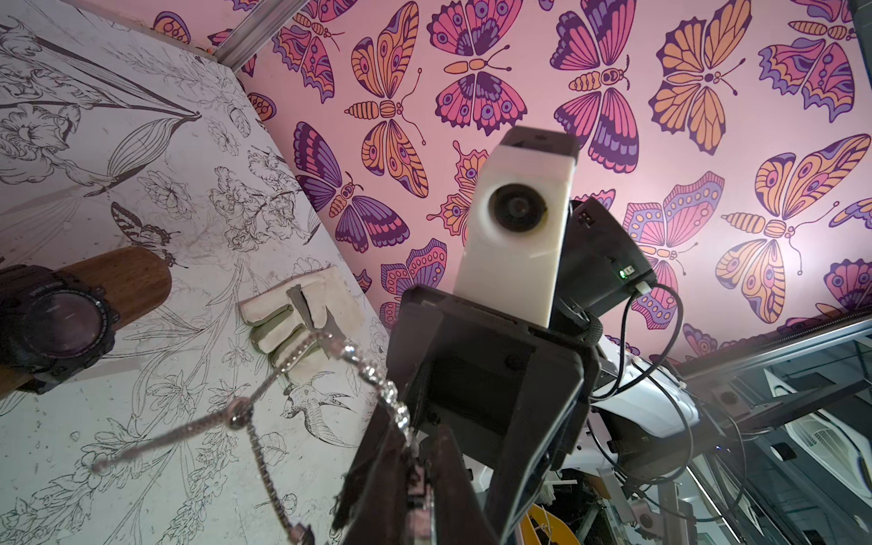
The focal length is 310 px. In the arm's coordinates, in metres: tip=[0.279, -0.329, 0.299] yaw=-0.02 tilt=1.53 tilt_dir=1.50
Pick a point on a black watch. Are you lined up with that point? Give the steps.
Black watch: pixel (61, 325)
Going straight down, the gripper lands at: (360, 466)
Offset right in the picture ≈ -0.096 m
Offset up in the picture ≈ 0.080 m
Picture right, in the arm's axes = (cos(yaw), sin(yaw)) = (cos(-0.02), sin(-0.02)) = (1.000, -0.020)
Picture up, in the arm's axes = (-sin(yaw), cos(yaw)) = (0.020, 1.000)
Move = offset right · picture right + offset up · picture up = -0.096 · (1.000, -0.020) + 0.080 · (0.020, 1.000) = (-0.094, 0.082) m
Goal = tip + move = (0.279, -0.329) + (-0.094, 0.082) = (0.185, -0.247) m
Length of the move = √((-0.094)² + 0.082²) = 0.125 m
Lined up (within 0.02 m)? 0.125 ≥ 0.02, so no
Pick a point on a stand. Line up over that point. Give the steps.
Stand: pixel (121, 279)
Going straight down, the gripper lands at: (360, 466)
Offset right in the picture ≈ -0.098 m
Offset up in the picture ≈ 0.130 m
Picture right, in the arm's axes = (cos(yaw), sin(yaw)) = (cos(-0.02), sin(-0.02)) = (1.000, -0.020)
Picture up, in the arm's axes = (-sin(yaw), cos(yaw)) = (0.020, 1.000)
Move = offset right · picture right + offset up · picture up = -0.098 · (1.000, -0.020) + 0.130 · (0.020, 1.000) = (-0.095, 0.132) m
Goal = tip + move = (0.279, -0.329) + (-0.095, 0.132) = (0.184, -0.197) m
Length of the move = √((-0.095)² + 0.132²) = 0.163 m
Lined up before the move (within 0.02 m)? 0.163 ≥ 0.02, so no
